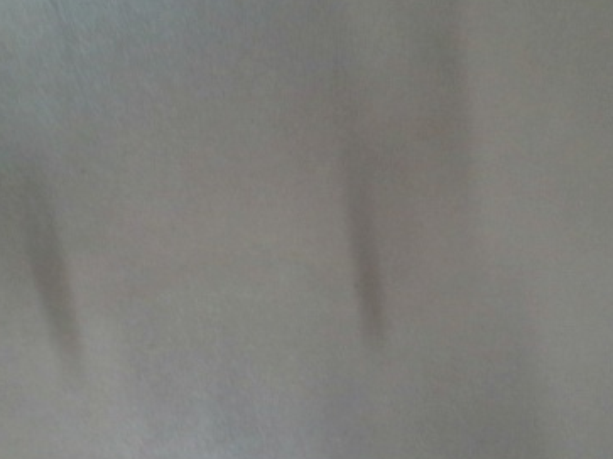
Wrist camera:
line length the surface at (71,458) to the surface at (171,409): 3.6 cm
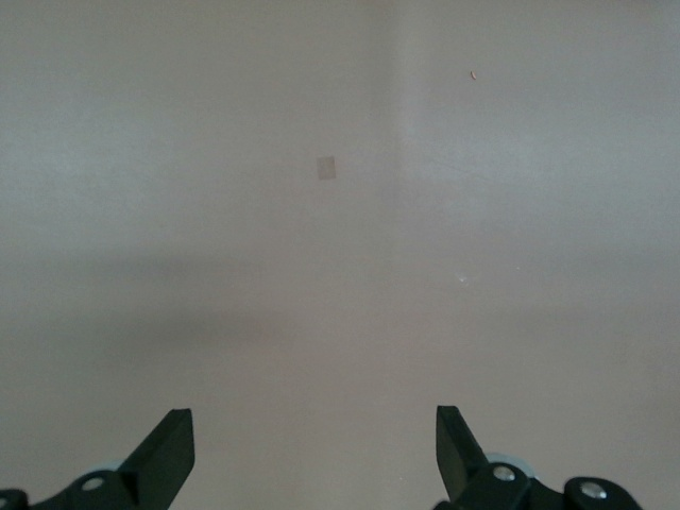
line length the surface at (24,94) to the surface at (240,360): 44.6 cm
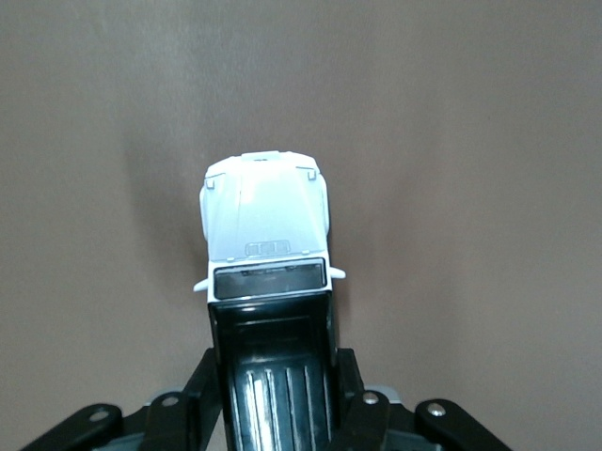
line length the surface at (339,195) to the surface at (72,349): 14.4 cm
